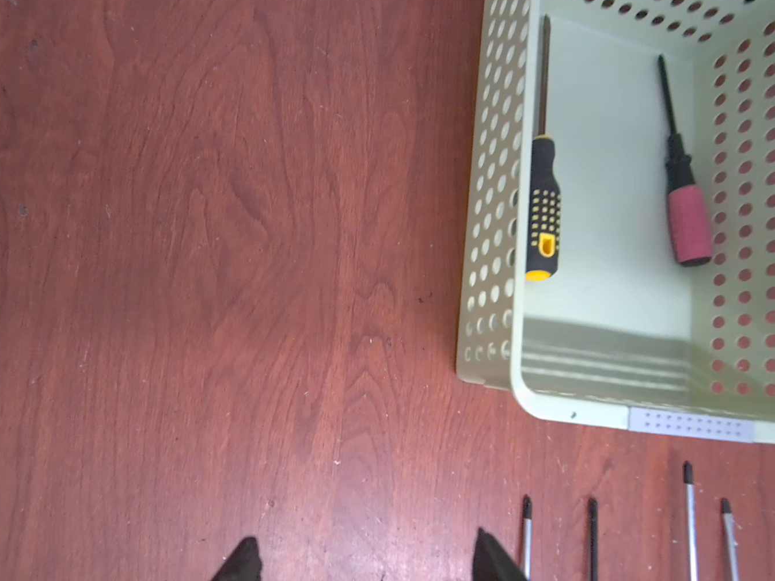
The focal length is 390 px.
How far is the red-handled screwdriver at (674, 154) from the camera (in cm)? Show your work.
True span ≈ 15.1 cm
Opposite edges: (659, 76), (697, 265)
Apparent span = √((697 − 659)² + (265 − 76)²) = 193 px
Depth = focal length × true span ÷ apparent span = 390 × 15.1 ÷ 193 = 30.5 cm
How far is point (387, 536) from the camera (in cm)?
24.5
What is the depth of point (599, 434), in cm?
28.0
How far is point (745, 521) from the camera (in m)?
0.30
